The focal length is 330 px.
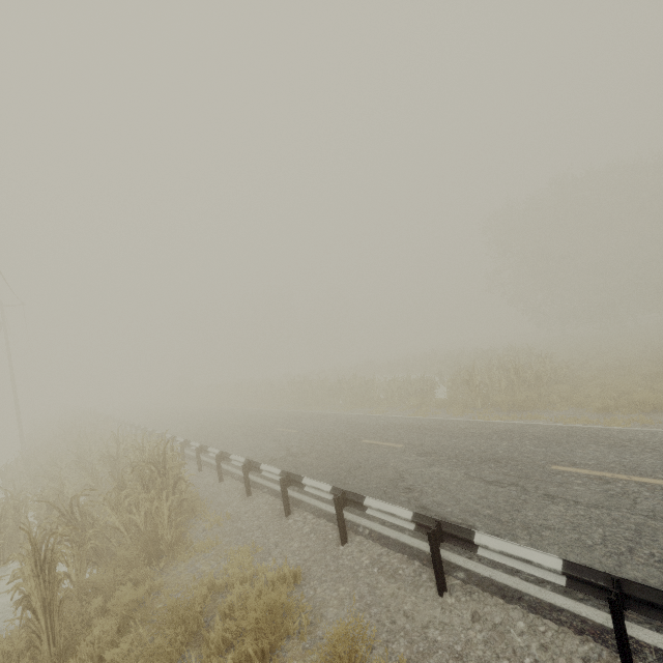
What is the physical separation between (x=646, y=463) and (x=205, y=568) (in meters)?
8.92

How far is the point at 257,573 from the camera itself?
575 cm

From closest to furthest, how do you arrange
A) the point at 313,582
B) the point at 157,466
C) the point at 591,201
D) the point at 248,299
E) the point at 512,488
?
the point at 313,582, the point at 512,488, the point at 157,466, the point at 591,201, the point at 248,299

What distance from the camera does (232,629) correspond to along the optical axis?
4.25m

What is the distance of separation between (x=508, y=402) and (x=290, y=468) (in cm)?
976

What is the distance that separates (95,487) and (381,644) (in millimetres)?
10785

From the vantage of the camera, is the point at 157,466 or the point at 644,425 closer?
the point at 157,466

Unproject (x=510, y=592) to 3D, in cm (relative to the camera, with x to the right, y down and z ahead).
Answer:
(234, 340, 433)

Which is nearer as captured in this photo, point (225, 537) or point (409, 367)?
point (225, 537)

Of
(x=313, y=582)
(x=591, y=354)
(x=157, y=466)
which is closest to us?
(x=313, y=582)

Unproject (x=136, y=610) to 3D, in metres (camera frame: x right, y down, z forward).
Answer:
(-3.25, 4.65, 5.52)

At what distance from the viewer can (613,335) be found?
33.8 meters

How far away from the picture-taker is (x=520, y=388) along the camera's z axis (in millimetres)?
13945

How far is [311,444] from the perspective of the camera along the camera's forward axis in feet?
40.3

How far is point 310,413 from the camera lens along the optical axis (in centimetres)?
1905

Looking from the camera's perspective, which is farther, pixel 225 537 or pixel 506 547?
pixel 225 537

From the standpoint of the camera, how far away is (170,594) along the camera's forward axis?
18.7ft

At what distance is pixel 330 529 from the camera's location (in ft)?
22.1

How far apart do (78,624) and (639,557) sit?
7.97m
